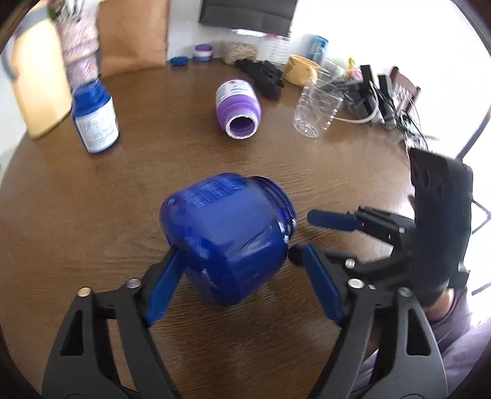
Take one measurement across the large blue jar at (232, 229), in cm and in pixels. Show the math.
Actual span ≈ 7.0 cm
Edges: (201, 181), (266, 280)
Span in the image = √((266 - 201)² + (280 - 181)²) = 118 px
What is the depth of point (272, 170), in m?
0.24
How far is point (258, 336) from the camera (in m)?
0.14
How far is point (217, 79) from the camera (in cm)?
38.2
